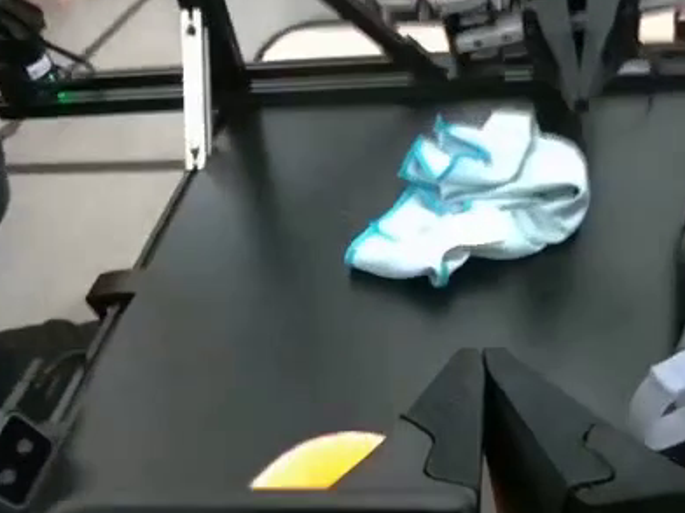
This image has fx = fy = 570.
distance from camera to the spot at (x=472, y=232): 15.3 inches
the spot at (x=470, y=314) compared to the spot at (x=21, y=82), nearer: The spot at (x=470, y=314)
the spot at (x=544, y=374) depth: 13.2 inches
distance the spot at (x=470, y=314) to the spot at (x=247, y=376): 6.0 inches
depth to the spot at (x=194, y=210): 20.0 inches
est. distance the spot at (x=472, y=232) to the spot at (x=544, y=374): 4.3 inches
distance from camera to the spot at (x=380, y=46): 22.0 inches
